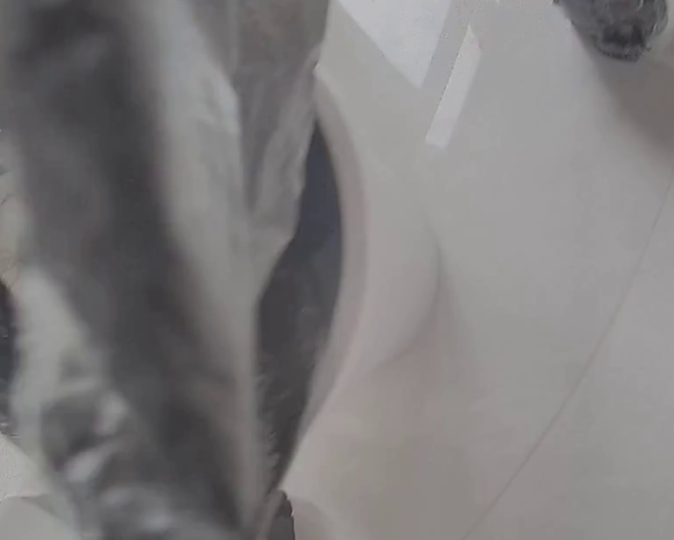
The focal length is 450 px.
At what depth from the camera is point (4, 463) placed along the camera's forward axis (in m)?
0.646

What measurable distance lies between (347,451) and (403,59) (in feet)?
1.107

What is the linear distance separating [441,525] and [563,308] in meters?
0.190

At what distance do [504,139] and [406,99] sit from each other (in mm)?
88

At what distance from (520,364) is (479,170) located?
146mm

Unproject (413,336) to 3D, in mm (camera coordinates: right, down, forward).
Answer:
(63, 52, 377)

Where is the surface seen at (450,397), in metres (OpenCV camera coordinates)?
(0.092, 0.098, 0.365)

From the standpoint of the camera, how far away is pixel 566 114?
1.094 ft

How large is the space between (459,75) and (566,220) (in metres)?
0.138

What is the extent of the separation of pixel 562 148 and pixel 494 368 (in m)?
0.166

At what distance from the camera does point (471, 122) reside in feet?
1.192

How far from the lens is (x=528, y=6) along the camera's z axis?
34.1 centimetres

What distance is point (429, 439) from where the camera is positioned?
0.369m

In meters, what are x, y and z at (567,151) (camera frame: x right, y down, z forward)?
(0.174, -0.082, 0.334)

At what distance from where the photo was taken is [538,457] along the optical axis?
0.334 m

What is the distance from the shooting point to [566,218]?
33.5 cm

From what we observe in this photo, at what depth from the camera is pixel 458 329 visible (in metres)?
0.366

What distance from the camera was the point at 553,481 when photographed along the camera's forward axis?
12.86 inches
